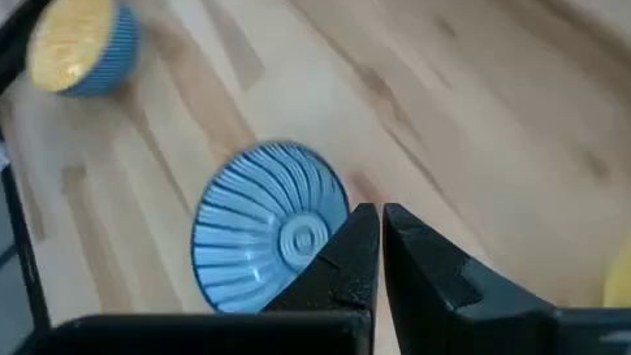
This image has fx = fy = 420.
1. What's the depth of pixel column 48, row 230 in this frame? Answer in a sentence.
I'd say 47.7 cm.
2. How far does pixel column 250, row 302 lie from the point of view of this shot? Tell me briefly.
Roughly 28.5 cm.
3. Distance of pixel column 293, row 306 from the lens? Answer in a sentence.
Its depth is about 6.0 cm.
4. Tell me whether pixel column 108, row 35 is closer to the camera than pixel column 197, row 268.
no
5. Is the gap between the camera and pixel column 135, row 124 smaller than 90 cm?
yes
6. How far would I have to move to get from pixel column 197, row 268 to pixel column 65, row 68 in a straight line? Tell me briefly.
Somewhere around 31.8 cm.
